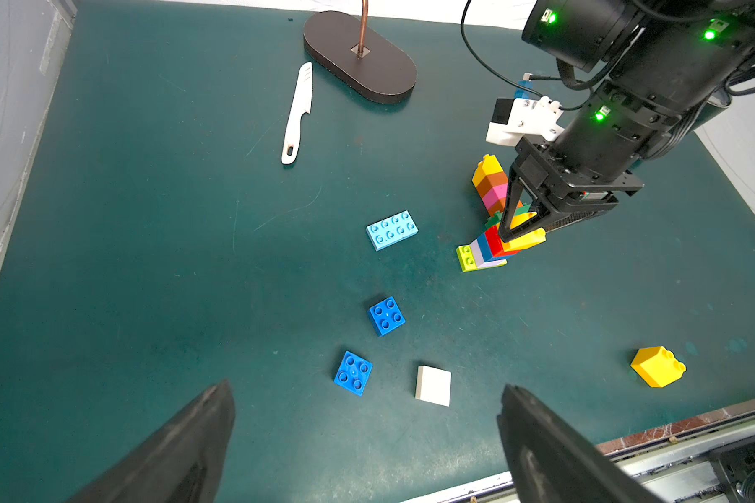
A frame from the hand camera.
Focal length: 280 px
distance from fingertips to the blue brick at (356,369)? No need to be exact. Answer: 220 mm away.
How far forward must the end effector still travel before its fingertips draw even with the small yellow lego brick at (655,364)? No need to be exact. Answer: 178 mm forward.
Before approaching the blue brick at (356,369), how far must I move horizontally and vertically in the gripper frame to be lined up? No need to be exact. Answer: The alignment correction needed for the blue brick at (356,369) in the gripper frame is 11 mm left and 160 mm down.
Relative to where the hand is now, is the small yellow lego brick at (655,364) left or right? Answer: Easy: right.
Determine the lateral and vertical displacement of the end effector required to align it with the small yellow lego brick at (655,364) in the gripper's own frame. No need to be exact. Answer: It's 347 mm right and 185 mm down in the gripper's frame.
